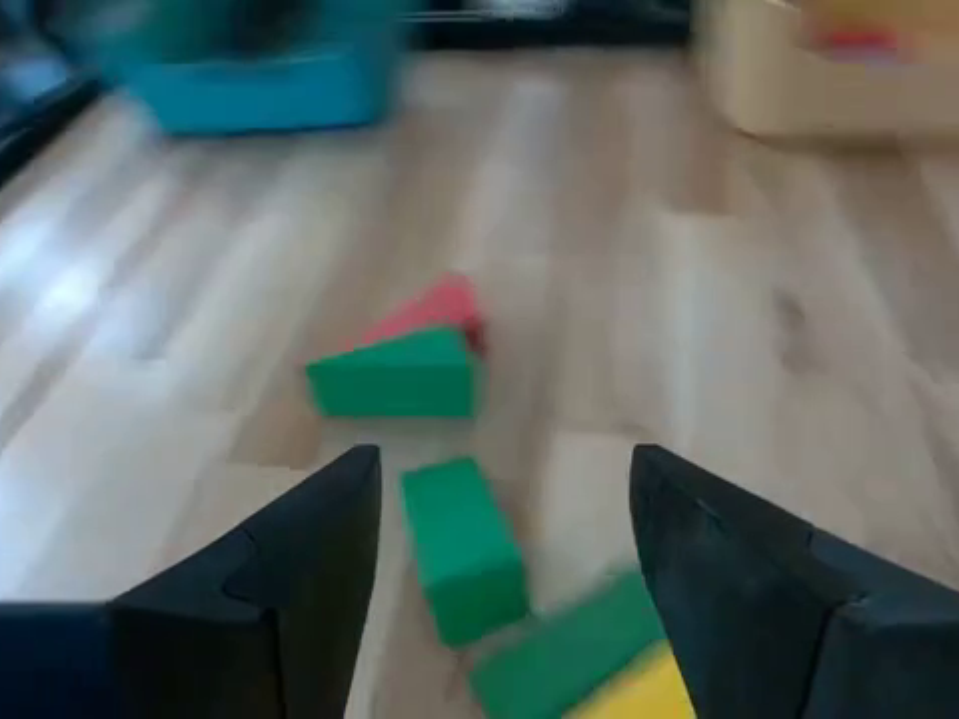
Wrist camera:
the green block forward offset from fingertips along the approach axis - 0.072 m
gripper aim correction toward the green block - left 0.009 m / down 0.064 m
